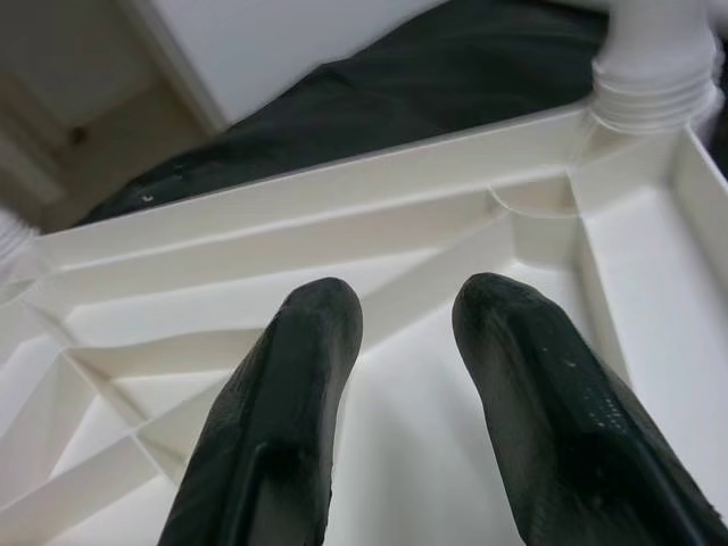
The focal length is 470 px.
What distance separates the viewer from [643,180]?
7.06 inches

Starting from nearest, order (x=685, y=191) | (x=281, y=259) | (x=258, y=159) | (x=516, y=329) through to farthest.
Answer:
(x=516, y=329), (x=685, y=191), (x=281, y=259), (x=258, y=159)

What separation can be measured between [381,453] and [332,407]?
0.242 feet

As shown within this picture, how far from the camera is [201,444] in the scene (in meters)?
0.06

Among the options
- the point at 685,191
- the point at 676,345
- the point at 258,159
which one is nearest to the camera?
the point at 676,345

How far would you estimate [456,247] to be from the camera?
17.1 centimetres

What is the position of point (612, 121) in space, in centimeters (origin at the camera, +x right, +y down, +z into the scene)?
(10.1, -6.3, 19.3)

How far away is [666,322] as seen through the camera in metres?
0.14

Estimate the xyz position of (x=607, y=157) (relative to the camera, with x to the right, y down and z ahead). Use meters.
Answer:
(0.097, -0.047, 0.190)

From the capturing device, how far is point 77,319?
0.26 meters

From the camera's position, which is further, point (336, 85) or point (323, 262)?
point (336, 85)

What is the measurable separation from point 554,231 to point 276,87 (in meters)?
0.34

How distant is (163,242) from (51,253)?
0.06 metres

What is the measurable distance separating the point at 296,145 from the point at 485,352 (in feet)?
0.97

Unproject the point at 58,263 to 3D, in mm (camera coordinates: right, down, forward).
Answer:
(-173, -5, 257)

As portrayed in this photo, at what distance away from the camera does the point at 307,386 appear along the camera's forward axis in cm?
6.3

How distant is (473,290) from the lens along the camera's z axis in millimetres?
88

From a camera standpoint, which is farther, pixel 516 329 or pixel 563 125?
pixel 563 125

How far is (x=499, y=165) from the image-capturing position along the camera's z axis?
207 millimetres

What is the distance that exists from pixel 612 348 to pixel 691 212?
65 mm

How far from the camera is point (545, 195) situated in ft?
0.64

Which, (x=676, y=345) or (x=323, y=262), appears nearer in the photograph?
(x=676, y=345)

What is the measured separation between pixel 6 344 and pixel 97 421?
0.09 meters
